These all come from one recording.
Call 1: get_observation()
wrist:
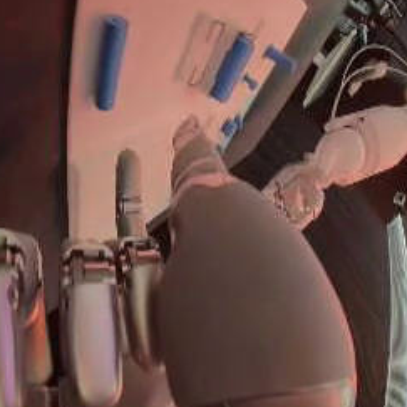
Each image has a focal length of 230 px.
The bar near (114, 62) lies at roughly 11.6 cm from the camera.
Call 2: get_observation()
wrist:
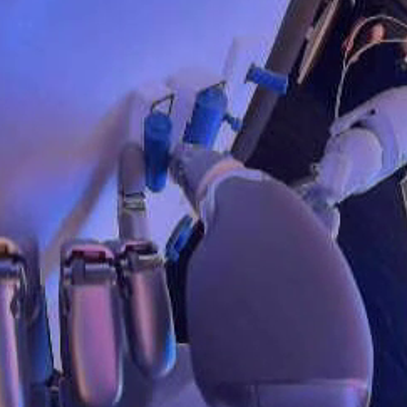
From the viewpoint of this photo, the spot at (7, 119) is 5.7 cm away.
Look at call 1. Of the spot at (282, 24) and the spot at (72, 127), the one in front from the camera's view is the spot at (72, 127).
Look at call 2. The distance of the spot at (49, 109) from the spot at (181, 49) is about 8.5 cm.
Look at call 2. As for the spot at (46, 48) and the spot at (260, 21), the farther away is the spot at (260, 21).
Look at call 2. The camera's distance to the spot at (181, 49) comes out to 12.6 cm.
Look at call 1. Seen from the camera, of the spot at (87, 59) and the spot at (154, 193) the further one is the spot at (154, 193).
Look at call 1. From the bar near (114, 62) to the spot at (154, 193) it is 24.0 cm.
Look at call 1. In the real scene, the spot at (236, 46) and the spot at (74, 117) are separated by 15.5 cm, point to point.
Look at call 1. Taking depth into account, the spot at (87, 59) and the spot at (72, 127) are 4.3 cm apart.
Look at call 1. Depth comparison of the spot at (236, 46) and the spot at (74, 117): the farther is the spot at (236, 46).
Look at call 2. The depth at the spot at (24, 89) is 5.8 cm.
